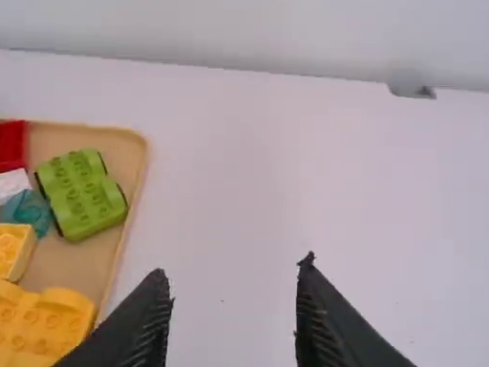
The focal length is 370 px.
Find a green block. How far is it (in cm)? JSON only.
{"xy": [82, 193], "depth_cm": 34.1}
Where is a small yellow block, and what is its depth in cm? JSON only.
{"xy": [2, 250], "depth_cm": 29.2}
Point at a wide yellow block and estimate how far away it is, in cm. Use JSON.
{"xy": [12, 326], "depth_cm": 25.1}
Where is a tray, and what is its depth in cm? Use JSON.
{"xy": [125, 148], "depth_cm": 41.2}
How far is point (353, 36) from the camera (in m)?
0.53
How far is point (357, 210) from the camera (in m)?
0.38
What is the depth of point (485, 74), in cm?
56.2
